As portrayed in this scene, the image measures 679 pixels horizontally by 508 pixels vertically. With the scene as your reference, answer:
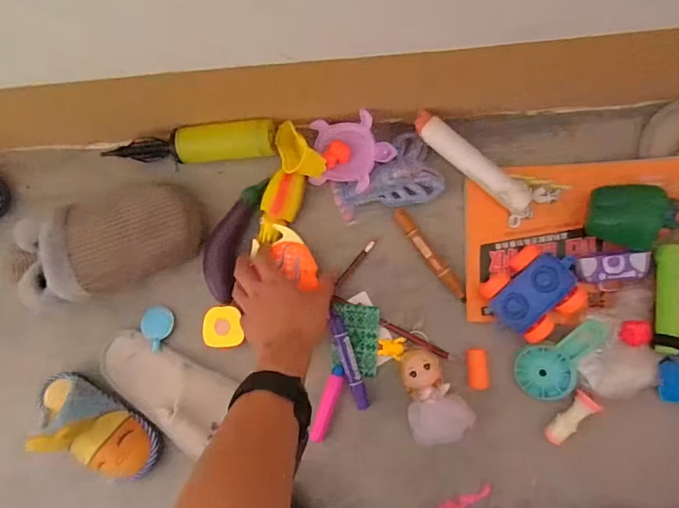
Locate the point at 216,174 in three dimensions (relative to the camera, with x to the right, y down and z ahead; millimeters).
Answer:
(-158, -102, 586)

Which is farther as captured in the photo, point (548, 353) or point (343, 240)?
point (343, 240)

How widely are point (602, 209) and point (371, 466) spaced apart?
38.6cm

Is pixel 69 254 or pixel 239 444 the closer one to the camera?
pixel 239 444

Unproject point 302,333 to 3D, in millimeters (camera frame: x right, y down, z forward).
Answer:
(-38, 80, 459)

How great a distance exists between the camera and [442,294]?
52.8 cm

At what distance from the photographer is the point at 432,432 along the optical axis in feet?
1.599

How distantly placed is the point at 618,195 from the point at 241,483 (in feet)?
1.438

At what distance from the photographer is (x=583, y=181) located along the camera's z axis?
506 mm

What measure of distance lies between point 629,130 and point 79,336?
0.753m

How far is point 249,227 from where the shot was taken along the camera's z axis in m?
0.572

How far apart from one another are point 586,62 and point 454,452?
1.777 ft

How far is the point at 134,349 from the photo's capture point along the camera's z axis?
587 millimetres

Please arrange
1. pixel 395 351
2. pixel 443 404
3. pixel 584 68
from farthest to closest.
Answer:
pixel 584 68 > pixel 395 351 > pixel 443 404

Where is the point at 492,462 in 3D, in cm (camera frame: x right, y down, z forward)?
(17.1, 23.3, 51.0)

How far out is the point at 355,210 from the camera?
0.554 m

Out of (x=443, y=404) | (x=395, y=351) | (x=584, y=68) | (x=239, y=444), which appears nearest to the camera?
(x=239, y=444)

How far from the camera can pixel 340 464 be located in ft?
1.787

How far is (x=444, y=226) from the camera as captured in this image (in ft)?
1.760

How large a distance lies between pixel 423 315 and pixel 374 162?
18.9cm

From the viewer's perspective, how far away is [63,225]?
53.8 centimetres

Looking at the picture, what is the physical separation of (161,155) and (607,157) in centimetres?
53.5

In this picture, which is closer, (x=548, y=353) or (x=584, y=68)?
(x=548, y=353)
